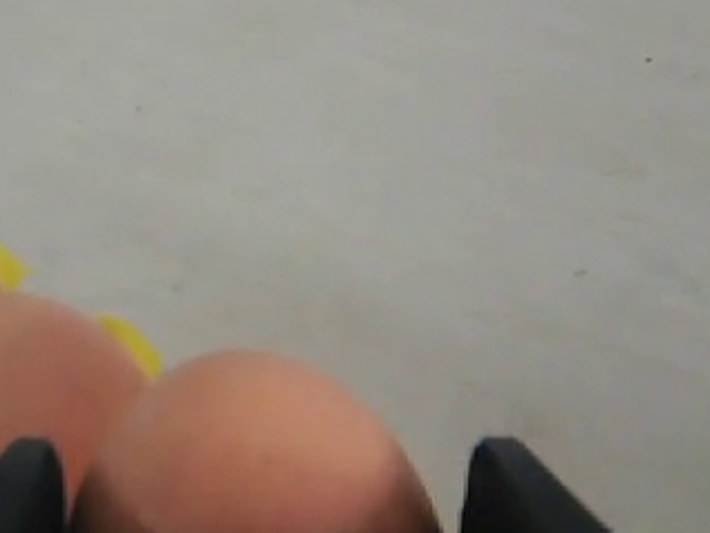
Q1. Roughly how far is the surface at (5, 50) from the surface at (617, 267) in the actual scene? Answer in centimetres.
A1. 25.2 cm

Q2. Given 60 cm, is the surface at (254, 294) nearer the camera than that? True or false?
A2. True

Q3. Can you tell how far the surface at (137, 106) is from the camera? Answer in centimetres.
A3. 35.9 cm

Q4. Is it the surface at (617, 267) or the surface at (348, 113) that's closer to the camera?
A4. The surface at (617, 267)

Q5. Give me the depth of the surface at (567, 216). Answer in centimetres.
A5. 28.5 cm

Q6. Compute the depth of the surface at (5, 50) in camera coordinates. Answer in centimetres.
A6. 40.6 cm

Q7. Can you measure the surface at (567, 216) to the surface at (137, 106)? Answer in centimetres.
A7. 15.1 cm

